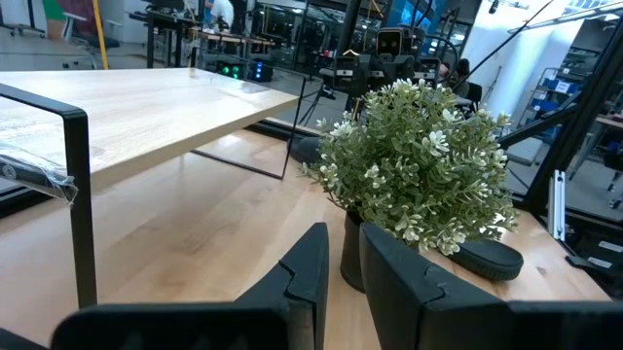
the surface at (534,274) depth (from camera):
0.472 metres
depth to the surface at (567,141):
0.655 metres
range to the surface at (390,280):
0.073 metres
